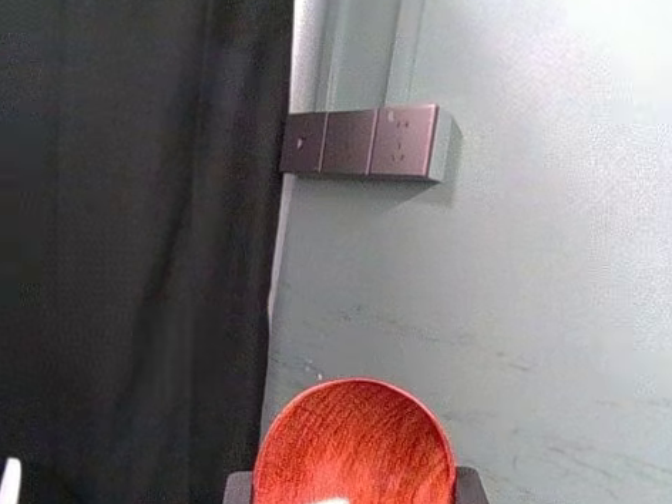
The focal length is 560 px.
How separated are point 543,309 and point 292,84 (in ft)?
1.61

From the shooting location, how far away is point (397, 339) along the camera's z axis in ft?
2.44

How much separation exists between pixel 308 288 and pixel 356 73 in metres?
0.32

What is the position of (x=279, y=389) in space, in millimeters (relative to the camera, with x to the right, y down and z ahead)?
(-90, 220, 884)

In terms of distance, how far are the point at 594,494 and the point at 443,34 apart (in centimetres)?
56.2

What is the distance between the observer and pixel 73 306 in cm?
76.0

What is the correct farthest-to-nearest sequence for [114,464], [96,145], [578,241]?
[114,464] > [96,145] > [578,241]

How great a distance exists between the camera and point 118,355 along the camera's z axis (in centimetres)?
80.5

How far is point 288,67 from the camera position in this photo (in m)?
0.85

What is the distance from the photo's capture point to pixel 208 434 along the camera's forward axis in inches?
34.28

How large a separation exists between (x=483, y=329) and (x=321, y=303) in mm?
261

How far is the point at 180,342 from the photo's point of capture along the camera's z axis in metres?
0.85

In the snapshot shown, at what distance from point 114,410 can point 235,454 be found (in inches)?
7.83

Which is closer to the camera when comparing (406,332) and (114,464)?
(406,332)

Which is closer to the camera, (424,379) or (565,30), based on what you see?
(565,30)

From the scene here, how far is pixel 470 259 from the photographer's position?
683mm

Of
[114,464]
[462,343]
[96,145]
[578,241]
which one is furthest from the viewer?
[114,464]

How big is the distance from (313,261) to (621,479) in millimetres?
485

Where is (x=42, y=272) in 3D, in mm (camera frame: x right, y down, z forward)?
(-392, 27, 729)

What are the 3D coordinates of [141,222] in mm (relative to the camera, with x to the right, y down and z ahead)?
(-278, -41, 795)

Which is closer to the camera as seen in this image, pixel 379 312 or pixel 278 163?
pixel 379 312

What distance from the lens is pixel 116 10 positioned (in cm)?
73.5

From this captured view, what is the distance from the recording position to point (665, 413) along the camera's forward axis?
0.54 m
